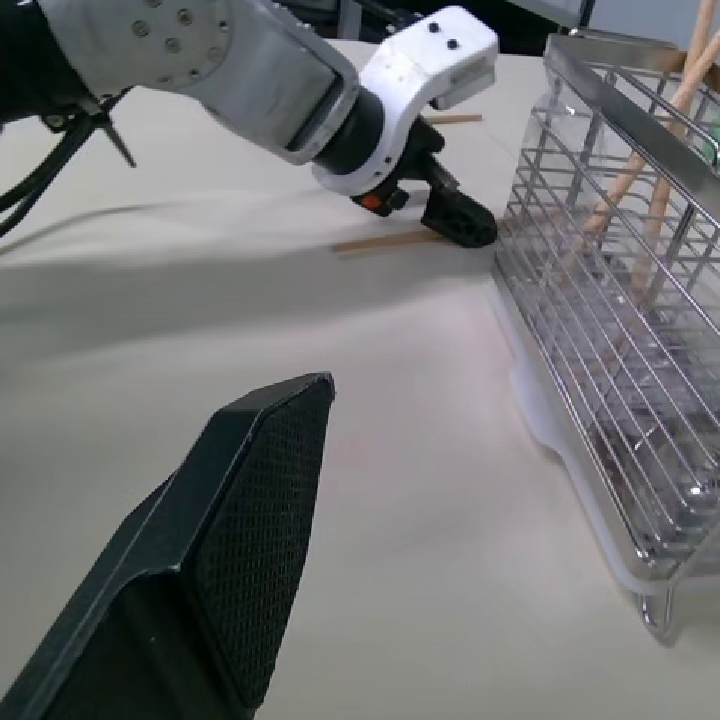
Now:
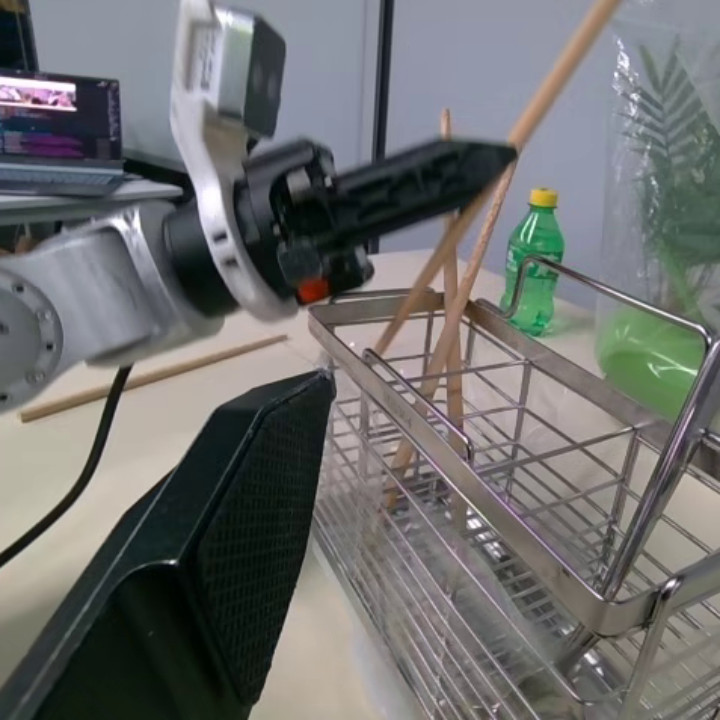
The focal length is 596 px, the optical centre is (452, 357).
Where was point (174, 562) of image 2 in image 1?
on the gripper
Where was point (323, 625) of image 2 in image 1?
[491, 352]
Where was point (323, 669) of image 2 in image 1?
[488, 383]
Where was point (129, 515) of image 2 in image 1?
on the gripper
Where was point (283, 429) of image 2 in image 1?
on the gripper
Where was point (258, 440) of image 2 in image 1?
on the gripper
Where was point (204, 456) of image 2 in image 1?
on the gripper
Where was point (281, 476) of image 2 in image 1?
on the gripper
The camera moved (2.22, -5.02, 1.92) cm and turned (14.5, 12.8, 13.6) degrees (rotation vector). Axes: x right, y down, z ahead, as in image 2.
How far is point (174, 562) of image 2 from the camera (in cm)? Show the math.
In image 1: it moves with the camera, so can't triangulate
Estimated depth ≈ 5.6 cm
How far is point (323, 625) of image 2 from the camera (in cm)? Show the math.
In image 1: (491, 352)
Lens distortion: small
Without the rotation = (491, 352) rotated by (-14.5, -12.8, -13.6) degrees = (373, 512)
Disparity in y = 512 − 625 = -113 px
Pixels from centre = 512 − 357 = 155 px
Depth = (focal length × move down − pixels from centre × move ahead) ÷ disparity = (596 × (-5.02) − 155 × 1.92) ÷ (-113) = (-2991.92 − 297.6) ÷ (-113) = -3289.52 ÷ (-113) = 29.1 cm
